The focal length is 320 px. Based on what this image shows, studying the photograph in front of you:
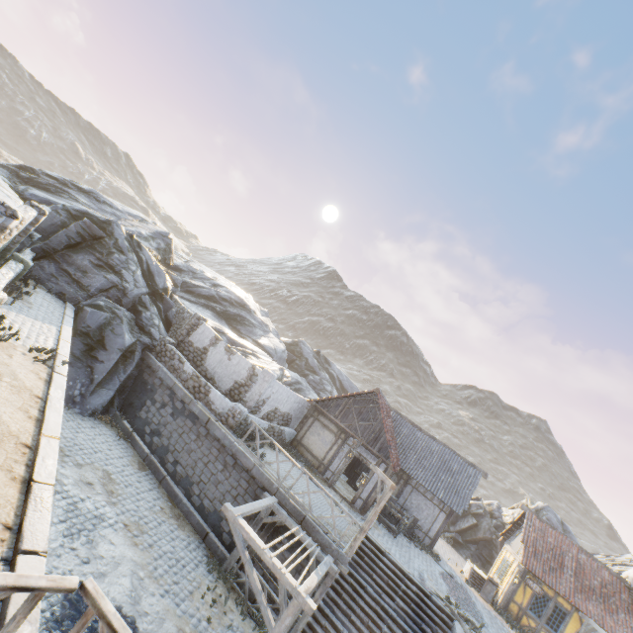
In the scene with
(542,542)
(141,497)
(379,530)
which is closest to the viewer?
(141,497)

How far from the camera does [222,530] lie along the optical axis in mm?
12562

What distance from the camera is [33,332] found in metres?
10.5

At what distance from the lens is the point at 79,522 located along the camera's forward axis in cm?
957

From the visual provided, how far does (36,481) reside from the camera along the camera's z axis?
5488 millimetres

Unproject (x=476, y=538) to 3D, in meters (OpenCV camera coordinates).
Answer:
(13.22, 18.38, 26.20)

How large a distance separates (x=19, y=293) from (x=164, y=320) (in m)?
7.87

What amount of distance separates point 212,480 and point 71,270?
1269 cm

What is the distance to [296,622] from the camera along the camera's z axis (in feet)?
35.3

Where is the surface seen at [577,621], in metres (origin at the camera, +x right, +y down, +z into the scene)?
(14.04, 16.43, 17.05)

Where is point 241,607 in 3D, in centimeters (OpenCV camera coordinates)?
(-253, 986, 1071)

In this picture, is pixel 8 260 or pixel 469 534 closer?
pixel 8 260

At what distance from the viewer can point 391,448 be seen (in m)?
16.9

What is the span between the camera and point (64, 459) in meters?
11.4

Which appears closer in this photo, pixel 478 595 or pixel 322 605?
pixel 322 605

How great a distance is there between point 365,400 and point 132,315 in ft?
45.8

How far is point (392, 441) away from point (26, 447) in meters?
17.0

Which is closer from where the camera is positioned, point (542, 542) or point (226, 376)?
point (226, 376)

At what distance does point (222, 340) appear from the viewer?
17828 mm

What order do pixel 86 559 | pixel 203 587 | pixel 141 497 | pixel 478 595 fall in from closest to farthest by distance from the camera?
pixel 86 559 → pixel 203 587 → pixel 141 497 → pixel 478 595

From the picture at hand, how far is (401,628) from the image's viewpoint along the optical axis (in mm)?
12023

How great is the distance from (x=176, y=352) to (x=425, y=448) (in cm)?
1796

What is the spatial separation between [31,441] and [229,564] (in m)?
8.68
